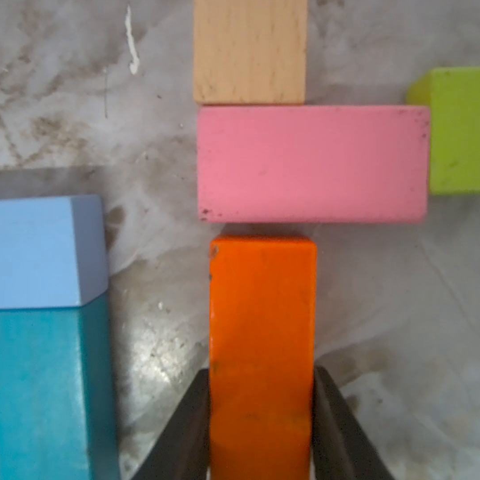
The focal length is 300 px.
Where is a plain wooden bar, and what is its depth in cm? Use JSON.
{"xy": [252, 27], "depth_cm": 7.7}
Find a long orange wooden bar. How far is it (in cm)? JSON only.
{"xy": [263, 310], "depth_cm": 8.0}
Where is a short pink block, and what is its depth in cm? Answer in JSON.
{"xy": [314, 163], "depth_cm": 7.8}
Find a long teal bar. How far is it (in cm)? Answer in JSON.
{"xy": [49, 392], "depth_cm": 8.4}
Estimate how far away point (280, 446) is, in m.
0.08
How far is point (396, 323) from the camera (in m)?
0.10
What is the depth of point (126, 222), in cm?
9.5
